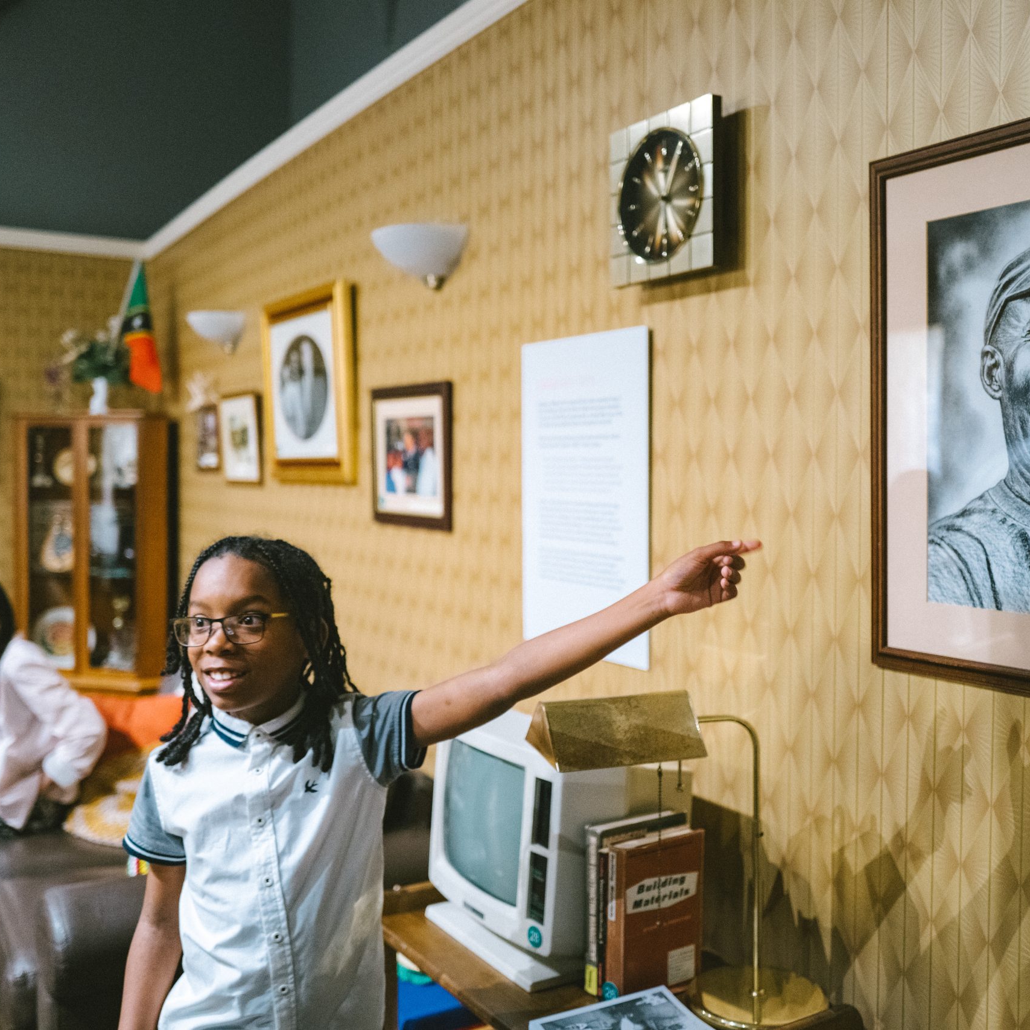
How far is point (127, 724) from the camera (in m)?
3.812
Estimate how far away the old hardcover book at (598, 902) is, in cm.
178.3
